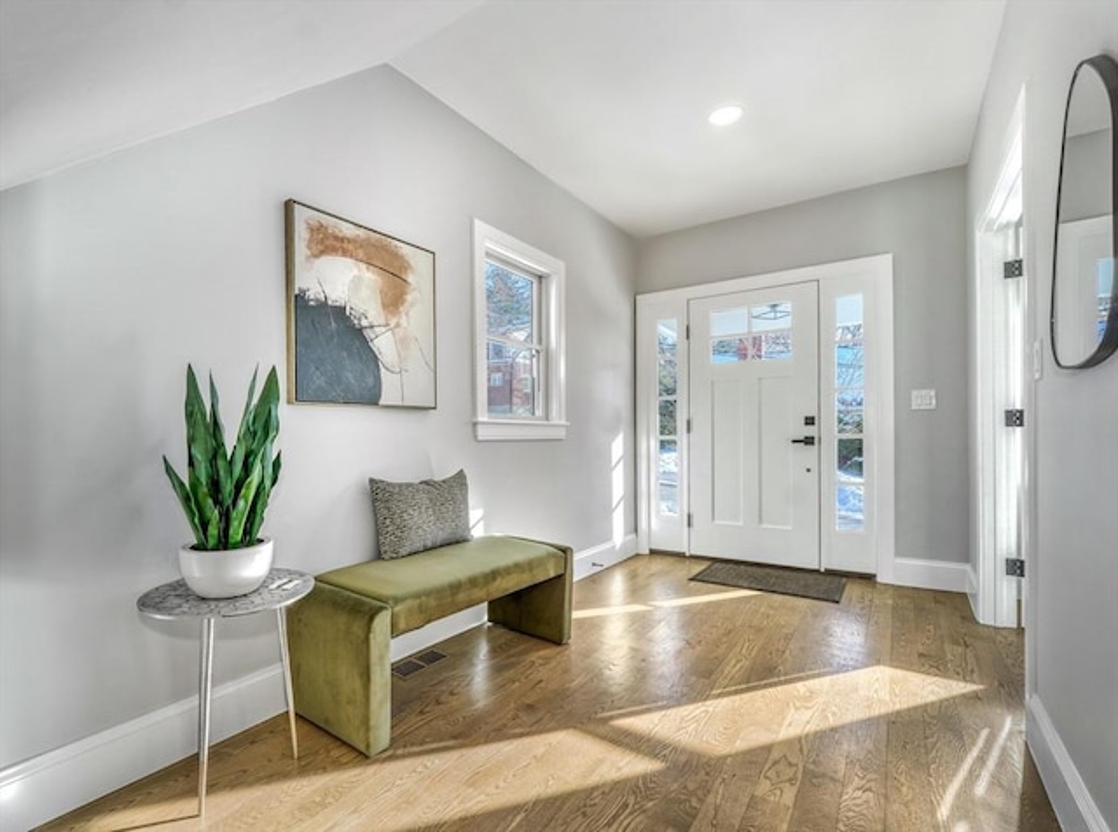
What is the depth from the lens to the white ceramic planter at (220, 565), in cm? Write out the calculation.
Edge pixels: (180, 572), (273, 564)
Real size across the view ≈ 23.4 cm
Size in pixels = √((273 − 180)² + (572 − 564)²) = 93 px
Focal length ≈ 560 px
Distance from the camera = focal length × real size ÷ size in pixels = 560 × 23.4 ÷ 93 = 140.9 cm
